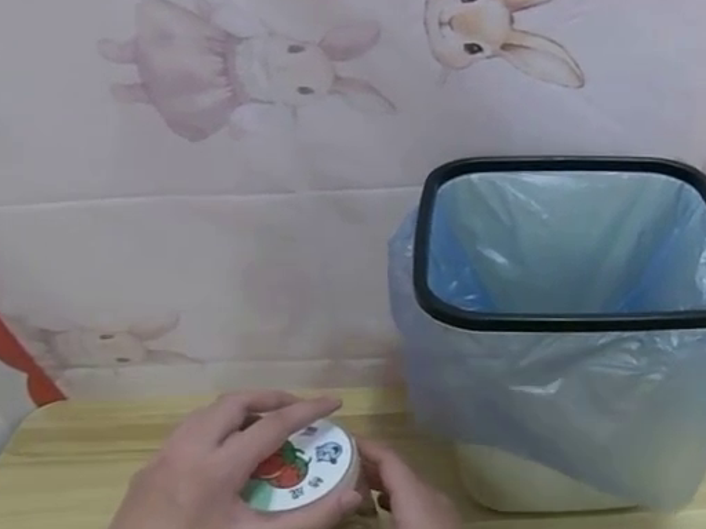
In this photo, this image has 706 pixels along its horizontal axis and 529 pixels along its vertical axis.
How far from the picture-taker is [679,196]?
1.644 feet

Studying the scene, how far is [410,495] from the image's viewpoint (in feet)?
1.36

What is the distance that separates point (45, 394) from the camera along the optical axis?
75.3 centimetres

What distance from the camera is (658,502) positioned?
1.274 feet

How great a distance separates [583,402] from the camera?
1.174ft

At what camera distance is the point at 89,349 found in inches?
27.68

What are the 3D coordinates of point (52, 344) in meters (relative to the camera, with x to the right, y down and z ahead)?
(-0.269, 0.086, 0.707)

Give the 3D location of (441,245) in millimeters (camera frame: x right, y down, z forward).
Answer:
(64, -15, 485)

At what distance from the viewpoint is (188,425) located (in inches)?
16.55

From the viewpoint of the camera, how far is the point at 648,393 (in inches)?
13.53

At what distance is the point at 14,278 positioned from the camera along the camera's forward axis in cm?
66.3

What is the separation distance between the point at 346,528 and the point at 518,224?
29.0 cm

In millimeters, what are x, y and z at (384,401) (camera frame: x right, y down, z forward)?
(32, 155, 684)

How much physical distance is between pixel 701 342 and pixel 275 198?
373 mm
